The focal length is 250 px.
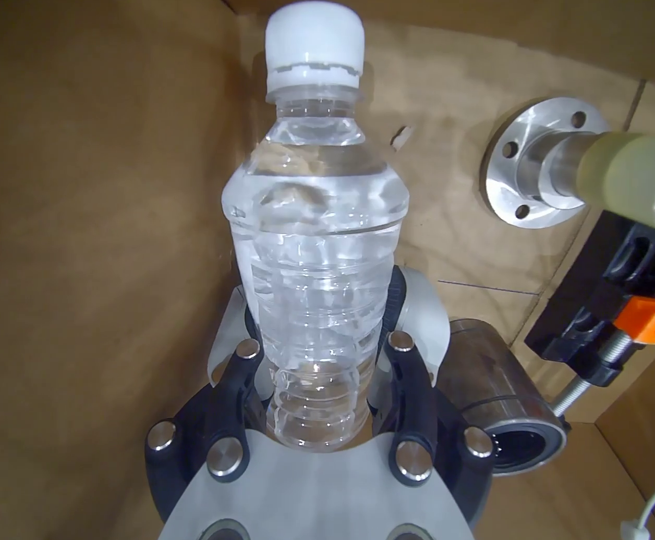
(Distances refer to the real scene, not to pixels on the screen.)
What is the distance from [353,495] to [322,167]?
0.085m

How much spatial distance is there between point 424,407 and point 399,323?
3.5 centimetres

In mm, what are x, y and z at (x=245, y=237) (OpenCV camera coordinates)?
(-27, -9, 81)

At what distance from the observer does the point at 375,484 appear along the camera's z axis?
0.187 ft

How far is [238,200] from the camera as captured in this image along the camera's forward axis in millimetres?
77

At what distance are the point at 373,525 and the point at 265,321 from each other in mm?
63

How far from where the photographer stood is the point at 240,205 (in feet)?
0.253

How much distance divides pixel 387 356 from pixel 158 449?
0.242 ft

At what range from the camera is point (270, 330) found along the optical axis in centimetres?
9.6

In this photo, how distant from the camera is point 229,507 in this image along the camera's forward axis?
0.053m

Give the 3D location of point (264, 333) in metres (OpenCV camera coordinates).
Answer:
(-0.025, 0.025, 0.097)

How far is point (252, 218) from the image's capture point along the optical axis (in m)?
0.079

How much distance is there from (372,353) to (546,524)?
29.9 cm

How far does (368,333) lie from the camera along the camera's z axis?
0.097 m

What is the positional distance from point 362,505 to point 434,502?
16 millimetres

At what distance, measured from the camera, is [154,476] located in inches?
2.44

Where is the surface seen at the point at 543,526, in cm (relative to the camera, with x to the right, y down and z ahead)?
(20.1, 23.8, 21.5)

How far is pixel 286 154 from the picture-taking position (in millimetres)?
77
